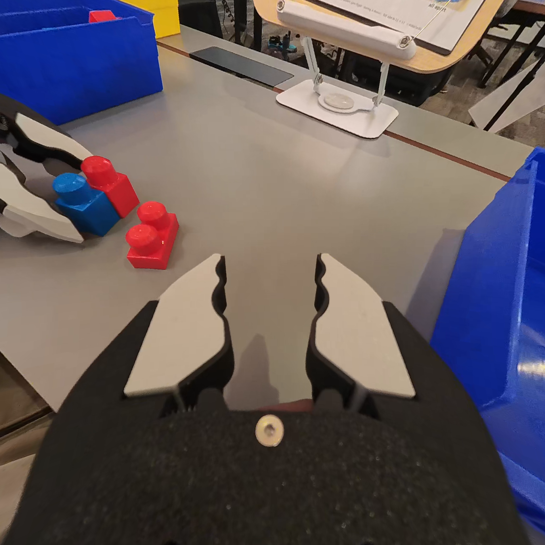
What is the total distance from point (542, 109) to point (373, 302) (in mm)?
4238

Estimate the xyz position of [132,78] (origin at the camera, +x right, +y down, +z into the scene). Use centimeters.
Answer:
(-24.1, -33.5, 39.4)

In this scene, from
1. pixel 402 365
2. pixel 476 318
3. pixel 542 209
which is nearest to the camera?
pixel 402 365

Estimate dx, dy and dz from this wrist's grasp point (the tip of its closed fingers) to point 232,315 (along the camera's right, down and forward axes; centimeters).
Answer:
(-3.7, 5.0, 7.2)

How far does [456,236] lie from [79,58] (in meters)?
0.578

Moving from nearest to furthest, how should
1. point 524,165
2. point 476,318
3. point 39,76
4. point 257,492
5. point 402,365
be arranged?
1. point 257,492
2. point 402,365
3. point 476,318
4. point 524,165
5. point 39,76

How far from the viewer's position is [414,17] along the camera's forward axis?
0.294 m

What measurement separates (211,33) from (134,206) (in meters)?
1.526

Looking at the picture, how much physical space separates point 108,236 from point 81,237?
25mm

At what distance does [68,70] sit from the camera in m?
0.325

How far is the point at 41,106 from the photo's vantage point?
1.067 ft

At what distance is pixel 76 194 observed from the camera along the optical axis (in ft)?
0.705

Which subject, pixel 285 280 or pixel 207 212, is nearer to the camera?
pixel 285 280

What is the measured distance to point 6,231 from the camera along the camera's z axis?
219 mm

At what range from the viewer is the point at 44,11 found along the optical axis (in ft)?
1.309

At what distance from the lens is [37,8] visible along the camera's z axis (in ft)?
1.290

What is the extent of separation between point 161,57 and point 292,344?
71.8cm

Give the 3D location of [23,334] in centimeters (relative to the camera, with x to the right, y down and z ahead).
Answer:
(-20.6, 5.2, 19.0)

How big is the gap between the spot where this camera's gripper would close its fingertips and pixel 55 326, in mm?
201

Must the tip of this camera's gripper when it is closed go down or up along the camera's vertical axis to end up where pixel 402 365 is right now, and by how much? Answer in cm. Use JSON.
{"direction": "down", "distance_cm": 3.7}

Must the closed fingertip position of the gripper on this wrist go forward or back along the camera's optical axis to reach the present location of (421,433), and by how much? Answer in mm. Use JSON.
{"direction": "back", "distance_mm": 91}

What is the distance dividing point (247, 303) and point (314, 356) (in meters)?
0.158

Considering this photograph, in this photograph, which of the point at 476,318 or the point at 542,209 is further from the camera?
the point at 542,209

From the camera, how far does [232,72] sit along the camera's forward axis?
539mm

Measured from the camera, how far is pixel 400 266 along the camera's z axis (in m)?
0.264

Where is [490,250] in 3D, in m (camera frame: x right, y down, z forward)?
(0.187, -0.019, 0.196)

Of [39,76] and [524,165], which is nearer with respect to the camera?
[524,165]
